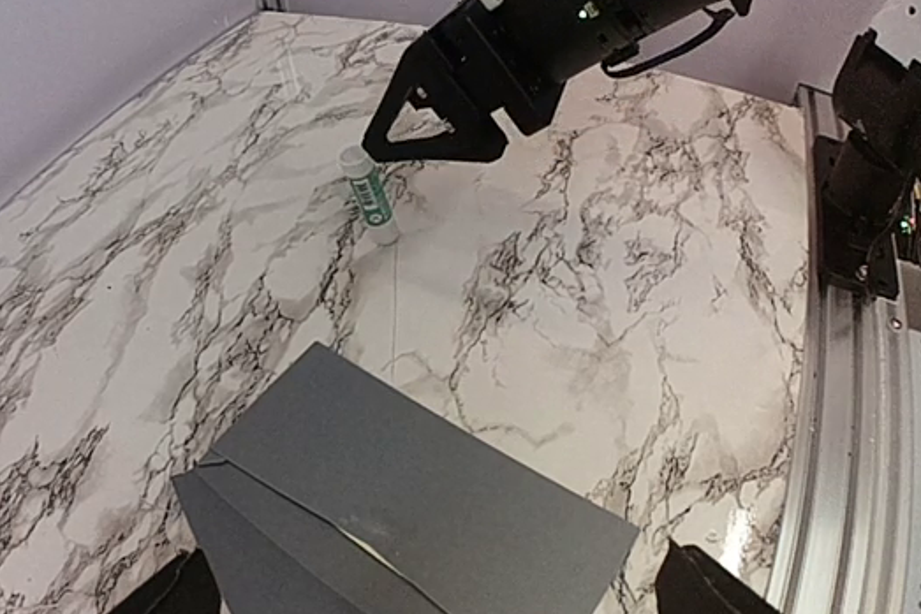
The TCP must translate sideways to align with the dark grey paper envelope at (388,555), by 2cm to the left.
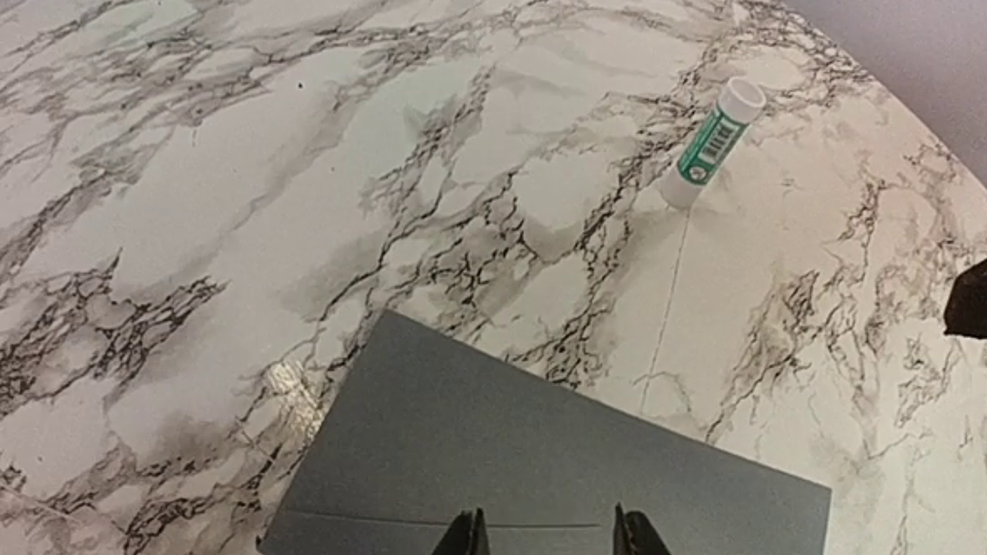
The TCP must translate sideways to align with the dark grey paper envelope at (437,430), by 4cm to the left.
